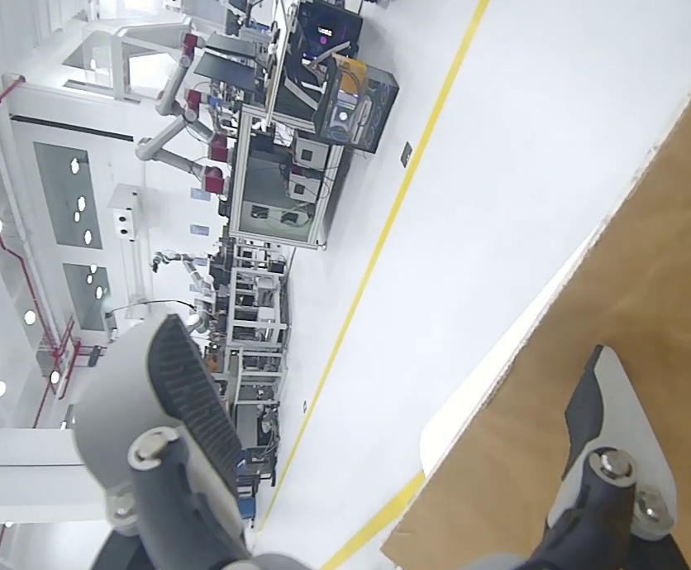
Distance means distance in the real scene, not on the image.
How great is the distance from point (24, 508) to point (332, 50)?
6.135 m

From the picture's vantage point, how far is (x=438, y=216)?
1914 mm

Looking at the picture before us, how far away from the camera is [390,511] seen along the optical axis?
6.467 ft

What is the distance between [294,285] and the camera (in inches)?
205.61

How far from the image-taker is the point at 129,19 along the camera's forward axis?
6592 mm

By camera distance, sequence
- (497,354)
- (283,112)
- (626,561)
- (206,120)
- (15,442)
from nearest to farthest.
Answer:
(626,561), (497,354), (283,112), (206,120), (15,442)

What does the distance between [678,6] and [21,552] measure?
29.038ft

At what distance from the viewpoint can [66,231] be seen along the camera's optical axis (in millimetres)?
7173

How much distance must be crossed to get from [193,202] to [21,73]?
294.8cm

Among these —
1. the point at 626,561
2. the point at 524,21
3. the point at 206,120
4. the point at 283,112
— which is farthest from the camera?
the point at 206,120

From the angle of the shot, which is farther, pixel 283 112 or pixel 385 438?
pixel 283 112

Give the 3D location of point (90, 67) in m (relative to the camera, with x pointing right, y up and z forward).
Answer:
(-3.957, 3.367, 6.670)

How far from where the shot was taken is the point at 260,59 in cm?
303.7

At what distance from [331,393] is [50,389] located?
258.71 inches

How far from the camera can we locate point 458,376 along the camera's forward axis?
5.164 feet

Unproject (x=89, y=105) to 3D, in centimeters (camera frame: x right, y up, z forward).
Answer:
(-369.4, 258.3, 620.3)

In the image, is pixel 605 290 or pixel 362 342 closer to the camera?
pixel 605 290

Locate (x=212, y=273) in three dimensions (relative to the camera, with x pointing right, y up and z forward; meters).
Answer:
(-1.757, 0.144, 5.495)

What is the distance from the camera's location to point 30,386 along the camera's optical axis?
699.6 cm

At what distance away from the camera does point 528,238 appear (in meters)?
1.299

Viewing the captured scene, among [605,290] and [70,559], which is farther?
[70,559]

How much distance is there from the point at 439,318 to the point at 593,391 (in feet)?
5.658

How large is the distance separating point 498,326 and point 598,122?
70.3 cm
